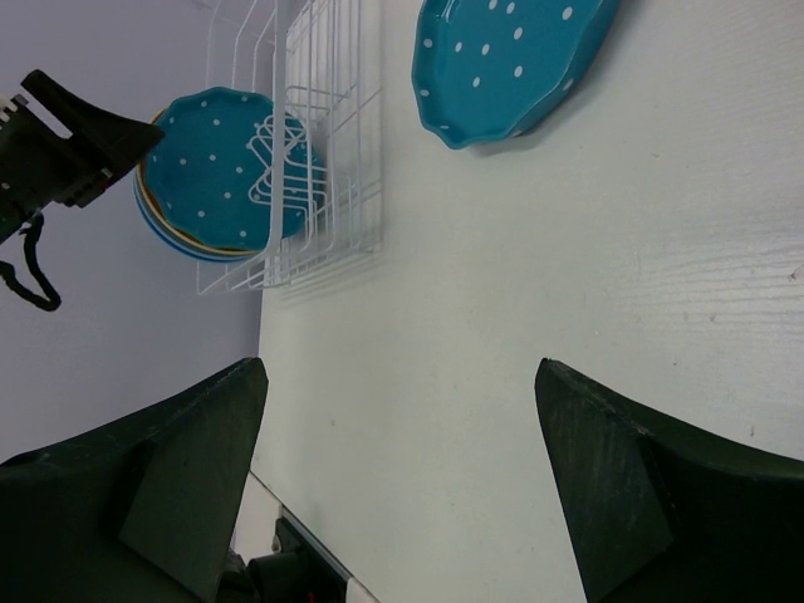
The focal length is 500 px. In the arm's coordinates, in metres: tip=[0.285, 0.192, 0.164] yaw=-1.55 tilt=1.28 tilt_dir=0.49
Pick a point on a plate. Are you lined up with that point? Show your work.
Plate: pixel (498, 63)
Where the gripper would land if lowered straight down: (685, 371)
Error right in the image ~ -0.101 m
Error up in the image ~ 0.219 m
Image right, in the arm's axes = (cos(yaw), sin(yaw)) = (cos(-1.55), sin(-1.55)) = (0.021, -1.000)
Image up, in the arm's axes = (-sin(yaw), cos(yaw)) = (1.000, 0.021)
Move = error right * image right + error up * image up = -0.101 * (0.021, -1.000) + 0.219 * (1.000, 0.021) = (0.217, 0.106) m
Goal = tip + move = (0.285, 0.192) + (0.217, 0.106) = (0.502, 0.298) m
Distance to move = sqrt(0.217**2 + 0.106**2) = 0.242 m
Lined up (within 0.02 m)? 0.242 >= 0.02, so no
